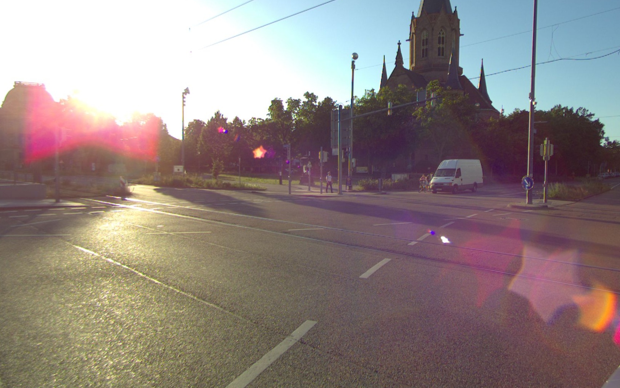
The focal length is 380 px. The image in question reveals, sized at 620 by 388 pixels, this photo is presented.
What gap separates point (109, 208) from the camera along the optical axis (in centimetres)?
1379

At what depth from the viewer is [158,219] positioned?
1109 centimetres

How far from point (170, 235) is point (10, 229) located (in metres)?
3.69

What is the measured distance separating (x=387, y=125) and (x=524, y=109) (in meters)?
30.0

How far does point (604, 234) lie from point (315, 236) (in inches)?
284

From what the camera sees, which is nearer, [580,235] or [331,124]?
[580,235]

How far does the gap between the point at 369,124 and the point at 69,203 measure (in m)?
48.4

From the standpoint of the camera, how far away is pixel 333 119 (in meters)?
28.6

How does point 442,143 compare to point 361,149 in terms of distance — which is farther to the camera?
point 361,149

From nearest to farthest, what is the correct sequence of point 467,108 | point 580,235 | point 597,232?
point 580,235 < point 597,232 < point 467,108

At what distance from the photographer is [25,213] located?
1188 centimetres

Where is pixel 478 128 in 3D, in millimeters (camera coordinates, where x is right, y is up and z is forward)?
(24383, 9091, 53383)

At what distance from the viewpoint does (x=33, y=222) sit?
33.0 ft

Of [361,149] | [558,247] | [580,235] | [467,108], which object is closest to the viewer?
[558,247]

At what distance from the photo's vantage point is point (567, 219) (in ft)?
40.5

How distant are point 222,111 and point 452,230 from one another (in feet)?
109

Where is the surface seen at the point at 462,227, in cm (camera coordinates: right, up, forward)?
(421, -87, 1027)

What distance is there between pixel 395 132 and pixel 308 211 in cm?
4798

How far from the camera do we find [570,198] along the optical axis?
864 inches

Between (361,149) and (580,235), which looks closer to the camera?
(580,235)

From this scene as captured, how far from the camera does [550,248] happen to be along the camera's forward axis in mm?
7484

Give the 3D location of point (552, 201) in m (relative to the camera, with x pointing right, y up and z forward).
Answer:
(12.73, -0.39, 19.34)

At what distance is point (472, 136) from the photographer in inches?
1947
